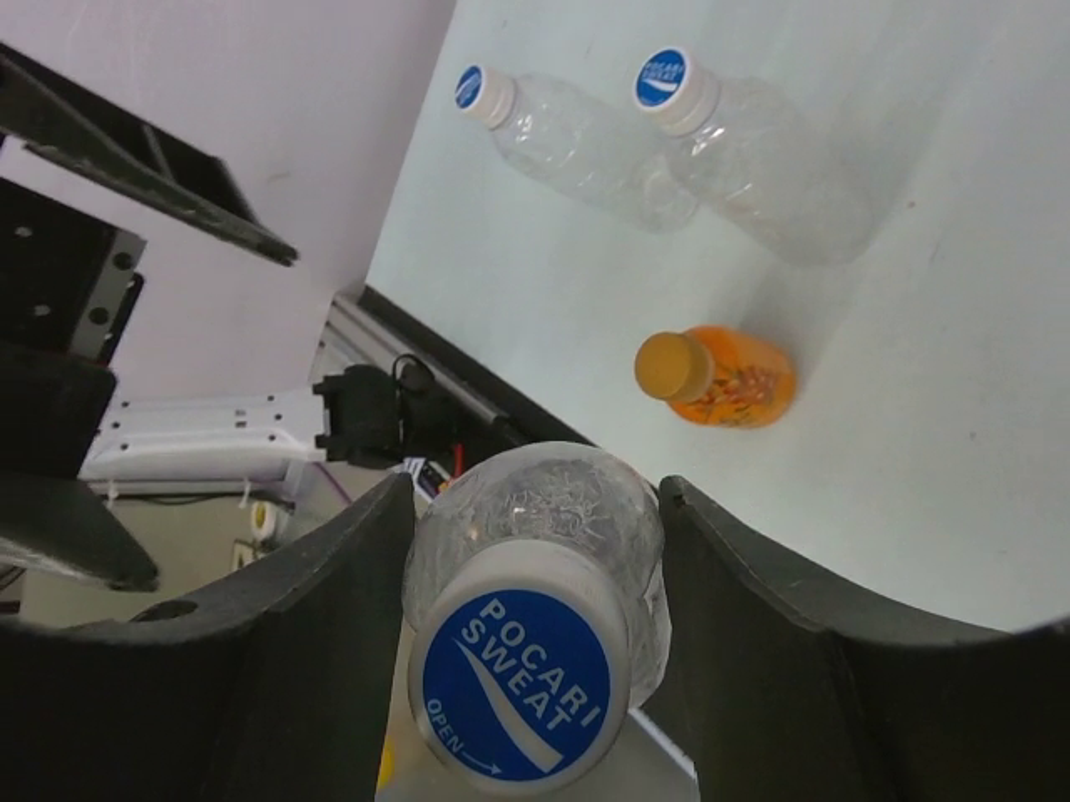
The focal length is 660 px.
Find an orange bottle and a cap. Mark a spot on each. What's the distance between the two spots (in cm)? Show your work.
Orange bottle: pixel (719, 376), depth: about 38.1 cm
Cap: pixel (677, 92), depth: about 26.9 cm
Gap in the image plane: about 12.2 cm
Depth gap = 38.1 - 26.9 = 11.2 cm
Total distance = sqrt(gap in the image plane^2 + depth gap^2) = sqrt(12.2^2 + 11.2^2) = 16.6 cm
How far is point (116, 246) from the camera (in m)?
0.215
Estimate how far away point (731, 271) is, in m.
0.478
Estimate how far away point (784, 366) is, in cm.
42.7
